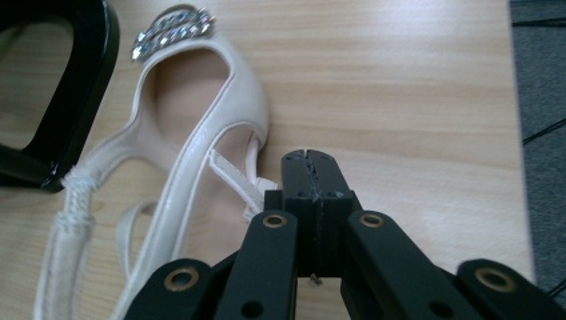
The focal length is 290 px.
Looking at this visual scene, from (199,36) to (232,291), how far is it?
0.544 ft

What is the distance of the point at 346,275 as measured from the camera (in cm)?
7.8

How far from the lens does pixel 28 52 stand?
29.6 centimetres

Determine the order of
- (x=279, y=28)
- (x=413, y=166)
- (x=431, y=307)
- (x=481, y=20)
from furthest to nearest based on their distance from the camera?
(x=279, y=28) → (x=481, y=20) → (x=413, y=166) → (x=431, y=307)

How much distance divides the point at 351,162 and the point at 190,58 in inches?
5.41

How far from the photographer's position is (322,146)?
17.7 centimetres

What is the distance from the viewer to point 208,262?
167 millimetres

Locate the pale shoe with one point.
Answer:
(200, 126)

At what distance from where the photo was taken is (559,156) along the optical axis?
2.878ft

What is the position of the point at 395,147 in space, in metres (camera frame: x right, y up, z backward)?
(0.065, 0.007, -0.166)

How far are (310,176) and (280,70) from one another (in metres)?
0.132

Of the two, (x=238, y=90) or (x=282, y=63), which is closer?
(x=238, y=90)

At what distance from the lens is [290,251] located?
62mm

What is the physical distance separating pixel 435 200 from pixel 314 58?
0.122 m

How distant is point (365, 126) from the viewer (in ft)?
0.575

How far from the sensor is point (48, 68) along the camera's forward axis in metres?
0.277

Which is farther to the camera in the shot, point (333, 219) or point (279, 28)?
point (279, 28)

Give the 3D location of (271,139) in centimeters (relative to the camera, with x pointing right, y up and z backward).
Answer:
(-0.7, 1.3, -18.7)
